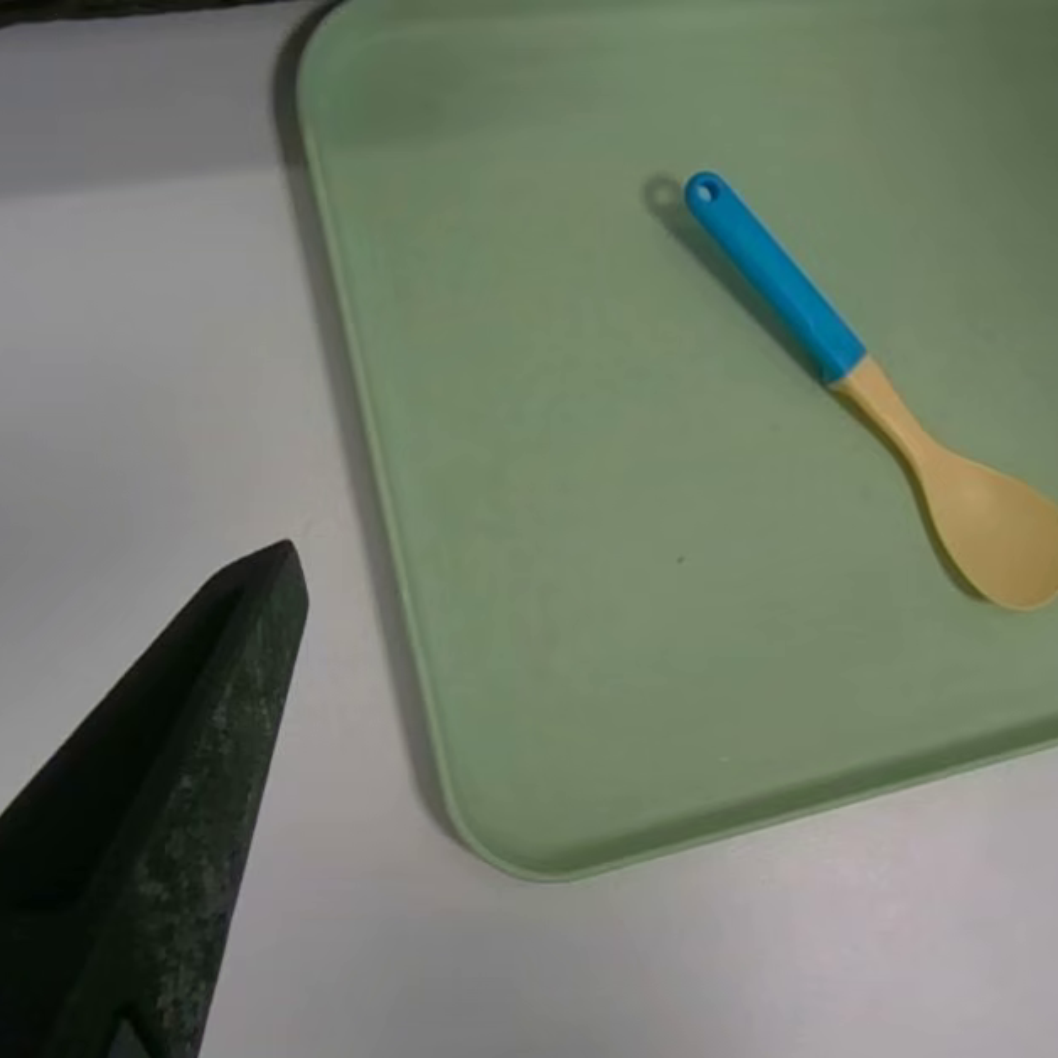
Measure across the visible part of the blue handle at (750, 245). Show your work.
Actual span ≈ 7.7 cm
Opposite edges: (696, 176), (850, 371)
Apparent span = √((850 − 696)² + (371 − 176)²) = 248 px
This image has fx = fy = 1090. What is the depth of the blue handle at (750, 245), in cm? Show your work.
Distance = focal length × actual span / apparent span = 1090 × 7.7 / 248 = 33.8 cm
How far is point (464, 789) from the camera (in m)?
0.33
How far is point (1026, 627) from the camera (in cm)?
37.1
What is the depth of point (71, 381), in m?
0.30
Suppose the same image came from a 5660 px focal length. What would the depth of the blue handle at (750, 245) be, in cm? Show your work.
Distance = focal length × actual span / apparent span = 5660 × 7.7 / 248 = 175.7 cm
